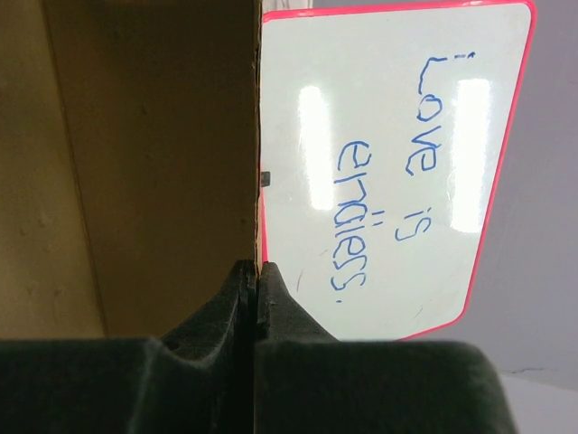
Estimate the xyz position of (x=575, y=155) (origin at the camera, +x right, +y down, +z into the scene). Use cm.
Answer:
(36.5, -7.8, 50.9)

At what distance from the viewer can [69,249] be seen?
182mm

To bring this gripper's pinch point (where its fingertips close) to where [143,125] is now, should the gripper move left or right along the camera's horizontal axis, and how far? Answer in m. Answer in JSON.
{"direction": "left", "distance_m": 0.051}

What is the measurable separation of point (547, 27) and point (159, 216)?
0.50m

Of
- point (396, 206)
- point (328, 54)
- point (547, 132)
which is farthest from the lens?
point (547, 132)

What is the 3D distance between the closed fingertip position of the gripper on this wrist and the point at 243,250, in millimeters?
26

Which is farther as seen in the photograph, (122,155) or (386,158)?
(386,158)

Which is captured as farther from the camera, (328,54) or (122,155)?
(328,54)

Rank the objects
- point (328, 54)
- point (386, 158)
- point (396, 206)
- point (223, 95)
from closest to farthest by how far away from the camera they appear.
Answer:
point (223, 95), point (328, 54), point (386, 158), point (396, 206)

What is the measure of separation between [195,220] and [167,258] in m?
0.03

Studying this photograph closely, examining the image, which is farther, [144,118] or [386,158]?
[386,158]

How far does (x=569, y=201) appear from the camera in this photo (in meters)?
0.54

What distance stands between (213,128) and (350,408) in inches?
5.61

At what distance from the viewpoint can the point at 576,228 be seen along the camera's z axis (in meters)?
0.55

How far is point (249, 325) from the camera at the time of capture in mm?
85

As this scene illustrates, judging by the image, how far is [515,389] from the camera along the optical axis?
70.1cm

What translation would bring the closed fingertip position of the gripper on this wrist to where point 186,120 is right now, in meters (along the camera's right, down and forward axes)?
(-0.031, -0.059, 0.011)

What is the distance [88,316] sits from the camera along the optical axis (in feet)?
0.65

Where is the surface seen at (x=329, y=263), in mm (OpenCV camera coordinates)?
(44, 52, 438)

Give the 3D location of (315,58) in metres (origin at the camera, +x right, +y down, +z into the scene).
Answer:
(0.022, -0.133, 0.331)

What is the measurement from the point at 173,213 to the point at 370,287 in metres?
0.35

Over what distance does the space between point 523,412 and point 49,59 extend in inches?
32.14

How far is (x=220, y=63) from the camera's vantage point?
0.15 metres

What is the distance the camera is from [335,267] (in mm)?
444

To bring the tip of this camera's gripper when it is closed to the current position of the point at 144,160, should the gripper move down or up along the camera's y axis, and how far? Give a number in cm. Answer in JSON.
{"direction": "up", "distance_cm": 4.5}

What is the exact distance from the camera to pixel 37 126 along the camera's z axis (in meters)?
0.16

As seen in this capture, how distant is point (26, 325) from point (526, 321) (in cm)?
71.4
